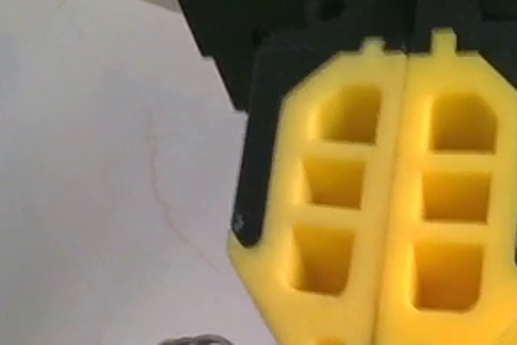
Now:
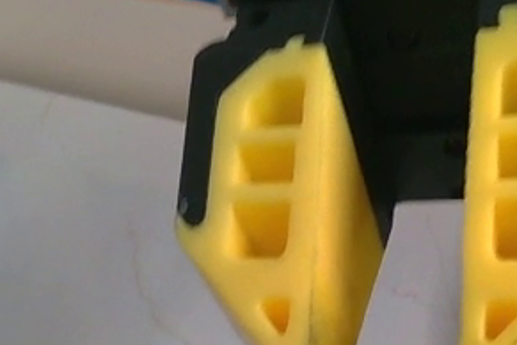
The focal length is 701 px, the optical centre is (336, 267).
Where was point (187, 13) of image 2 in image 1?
out of view
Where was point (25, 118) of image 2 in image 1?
[43, 1]
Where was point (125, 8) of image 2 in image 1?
out of view
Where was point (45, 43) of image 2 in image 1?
out of view
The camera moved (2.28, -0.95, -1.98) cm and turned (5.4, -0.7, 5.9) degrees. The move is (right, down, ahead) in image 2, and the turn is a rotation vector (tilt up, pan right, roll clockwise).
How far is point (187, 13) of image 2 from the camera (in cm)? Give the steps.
In image 1: out of view, so can't triangulate
Depth ≈ 72.3 cm
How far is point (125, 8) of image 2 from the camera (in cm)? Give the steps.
In image 1: out of view, so can't triangulate
Depth ≈ 73.5 cm
